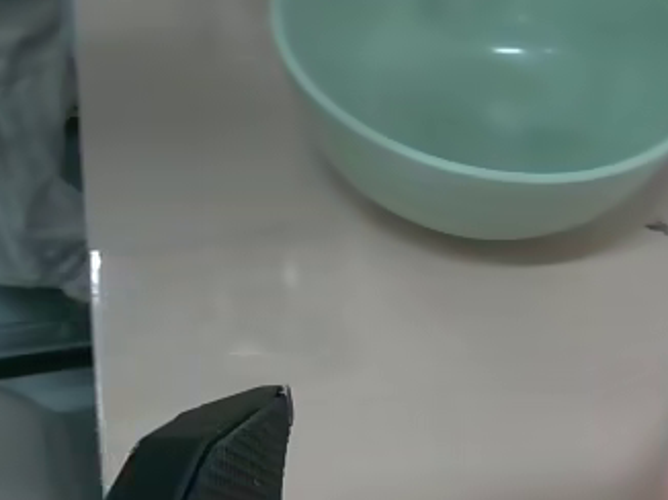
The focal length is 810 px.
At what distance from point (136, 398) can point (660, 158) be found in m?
0.156

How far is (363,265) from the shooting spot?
25.0 centimetres

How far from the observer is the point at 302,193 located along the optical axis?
0.875ft

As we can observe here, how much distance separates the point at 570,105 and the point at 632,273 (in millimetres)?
74

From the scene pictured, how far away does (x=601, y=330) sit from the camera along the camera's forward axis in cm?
23.5

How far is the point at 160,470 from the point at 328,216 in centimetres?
19.0

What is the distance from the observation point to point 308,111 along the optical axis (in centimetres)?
23.9

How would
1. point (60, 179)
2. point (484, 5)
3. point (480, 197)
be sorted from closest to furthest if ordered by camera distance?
point (480, 197) < point (484, 5) < point (60, 179)

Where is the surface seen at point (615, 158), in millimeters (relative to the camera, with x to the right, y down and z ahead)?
(95, -31, 265)

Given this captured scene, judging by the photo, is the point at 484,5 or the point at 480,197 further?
the point at 484,5

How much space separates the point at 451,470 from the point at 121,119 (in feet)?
0.531

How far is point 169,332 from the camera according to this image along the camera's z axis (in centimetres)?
23.7

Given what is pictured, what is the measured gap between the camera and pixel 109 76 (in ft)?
0.976

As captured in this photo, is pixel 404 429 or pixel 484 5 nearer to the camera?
pixel 404 429

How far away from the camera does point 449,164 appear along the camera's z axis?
0.690 ft

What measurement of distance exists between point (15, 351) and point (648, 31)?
79.6 cm

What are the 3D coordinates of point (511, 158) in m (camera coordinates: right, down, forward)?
(0.061, -0.031, 0.276)

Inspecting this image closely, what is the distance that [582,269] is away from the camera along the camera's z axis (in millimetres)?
249

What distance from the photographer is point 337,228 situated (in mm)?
259

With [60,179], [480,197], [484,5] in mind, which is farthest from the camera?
[60,179]

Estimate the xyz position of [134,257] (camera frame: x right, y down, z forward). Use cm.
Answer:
(-5.9, 0.3, 25.3)

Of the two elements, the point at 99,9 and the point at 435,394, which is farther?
the point at 99,9

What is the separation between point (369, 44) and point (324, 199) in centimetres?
6.4
